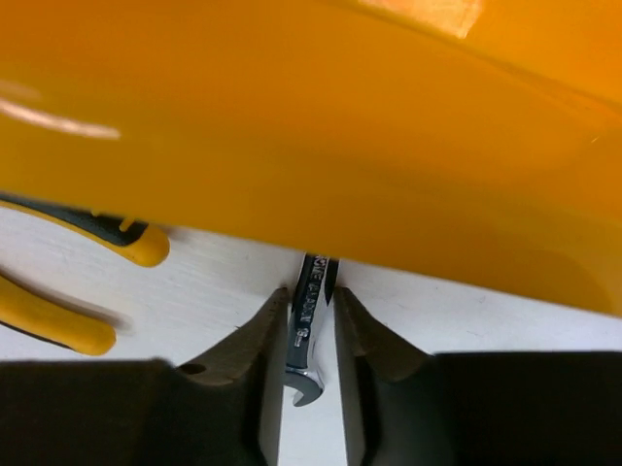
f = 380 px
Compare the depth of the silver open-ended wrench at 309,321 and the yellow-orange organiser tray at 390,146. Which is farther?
The silver open-ended wrench
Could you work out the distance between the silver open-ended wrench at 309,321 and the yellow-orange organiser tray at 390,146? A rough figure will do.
0.07 m
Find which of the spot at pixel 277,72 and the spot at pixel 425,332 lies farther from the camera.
The spot at pixel 425,332
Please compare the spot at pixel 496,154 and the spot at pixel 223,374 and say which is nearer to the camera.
The spot at pixel 223,374
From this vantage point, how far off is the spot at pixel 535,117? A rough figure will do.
0.11 m
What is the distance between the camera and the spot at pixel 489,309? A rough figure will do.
0.15 m
